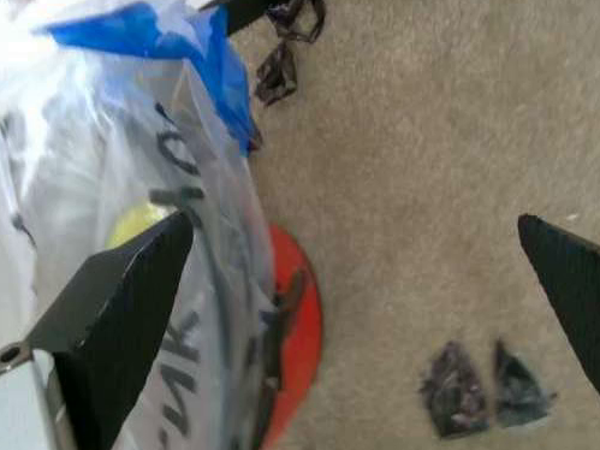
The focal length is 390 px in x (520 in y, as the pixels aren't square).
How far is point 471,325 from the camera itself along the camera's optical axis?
384mm

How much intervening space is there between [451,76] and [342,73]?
0.401 feet

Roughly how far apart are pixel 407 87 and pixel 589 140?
0.601ft

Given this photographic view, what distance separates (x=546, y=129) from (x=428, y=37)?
142mm

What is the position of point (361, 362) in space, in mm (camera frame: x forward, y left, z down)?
(414, -65, 110)

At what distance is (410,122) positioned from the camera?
1.396 ft

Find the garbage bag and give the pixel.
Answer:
(125,169)

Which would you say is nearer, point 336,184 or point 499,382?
point 499,382

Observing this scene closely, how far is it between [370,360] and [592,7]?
350mm

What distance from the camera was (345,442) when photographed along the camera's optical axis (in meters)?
0.41

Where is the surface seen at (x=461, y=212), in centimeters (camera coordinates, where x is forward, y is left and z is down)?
(40.0, -16.8, -1.0)

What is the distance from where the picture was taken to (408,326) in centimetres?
40.3

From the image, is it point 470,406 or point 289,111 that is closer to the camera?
point 470,406

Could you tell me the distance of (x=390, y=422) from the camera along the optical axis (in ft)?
1.30

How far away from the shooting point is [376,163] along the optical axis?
43.3cm

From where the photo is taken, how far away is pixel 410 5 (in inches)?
17.19

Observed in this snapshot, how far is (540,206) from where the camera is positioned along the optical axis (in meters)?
0.38
